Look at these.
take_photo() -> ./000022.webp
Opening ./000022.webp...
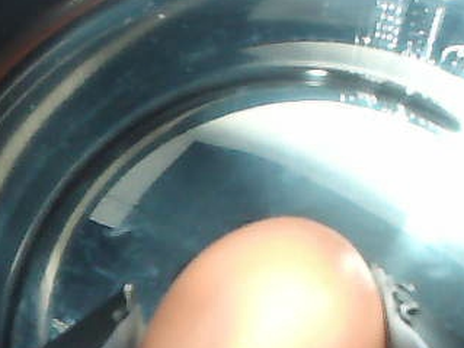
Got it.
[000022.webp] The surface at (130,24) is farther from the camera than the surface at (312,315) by 5.4cm.
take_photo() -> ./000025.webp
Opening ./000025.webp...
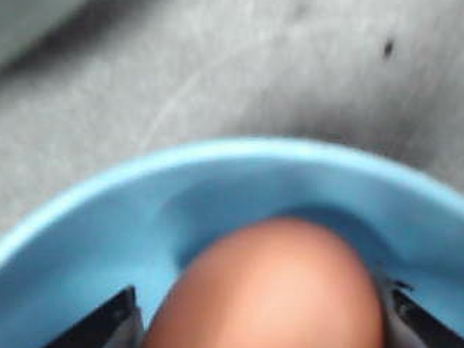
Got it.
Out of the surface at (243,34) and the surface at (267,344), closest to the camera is the surface at (267,344).
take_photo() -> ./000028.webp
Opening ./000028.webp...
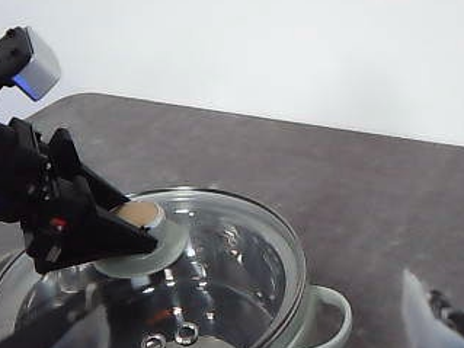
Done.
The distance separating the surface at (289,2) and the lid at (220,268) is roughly 45.0cm.
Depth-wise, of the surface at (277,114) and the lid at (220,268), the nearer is the lid at (220,268).
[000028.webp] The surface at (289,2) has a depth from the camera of 87.1cm.
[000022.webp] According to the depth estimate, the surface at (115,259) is 17.6cm from the camera.
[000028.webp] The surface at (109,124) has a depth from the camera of 104.1cm.
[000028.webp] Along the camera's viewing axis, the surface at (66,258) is 45.6cm out.
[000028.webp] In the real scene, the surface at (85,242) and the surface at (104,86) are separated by 71.5cm, point to point.
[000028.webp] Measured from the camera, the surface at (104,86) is 113.2cm away.
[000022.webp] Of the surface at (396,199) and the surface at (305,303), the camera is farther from the surface at (396,199).
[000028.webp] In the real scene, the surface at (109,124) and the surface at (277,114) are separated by 26.7cm, point to point.
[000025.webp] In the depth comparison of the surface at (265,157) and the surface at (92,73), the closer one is the surface at (265,157).
